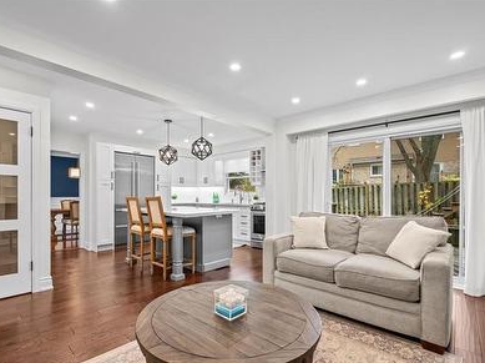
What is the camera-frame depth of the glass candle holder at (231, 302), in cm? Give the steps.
Opposite edges: (231, 284), (231, 321)
Real size across the line of sight ~ 21.0 cm
Size in the image = 321 - 284 = 37 px
Focal length ~ 270 px
Depth = focal length * real size / size in the image = 270 * 21.0 / 37 = 153.2 cm
